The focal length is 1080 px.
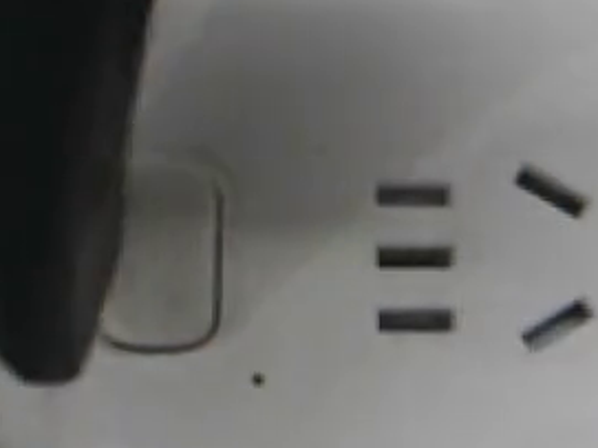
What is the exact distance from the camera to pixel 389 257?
4.06 inches

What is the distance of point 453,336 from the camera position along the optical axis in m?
0.100

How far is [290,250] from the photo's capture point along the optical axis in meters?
0.102

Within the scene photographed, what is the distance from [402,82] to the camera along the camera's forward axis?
10.5cm

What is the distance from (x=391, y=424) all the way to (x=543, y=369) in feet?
0.049

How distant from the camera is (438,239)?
102mm

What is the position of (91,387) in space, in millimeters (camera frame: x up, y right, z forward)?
(-15, -19, 99)

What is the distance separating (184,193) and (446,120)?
26mm

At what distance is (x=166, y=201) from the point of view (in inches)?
4.05

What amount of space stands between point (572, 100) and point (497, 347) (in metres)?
0.025

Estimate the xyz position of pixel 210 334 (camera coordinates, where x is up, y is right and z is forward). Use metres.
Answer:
(-0.010, -0.008, 0.100)

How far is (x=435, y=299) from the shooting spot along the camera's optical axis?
0.101 meters

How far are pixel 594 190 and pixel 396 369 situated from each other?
0.085 feet

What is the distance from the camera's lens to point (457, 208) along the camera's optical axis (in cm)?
10.2

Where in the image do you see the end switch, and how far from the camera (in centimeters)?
(179,268), 10.1 centimeters
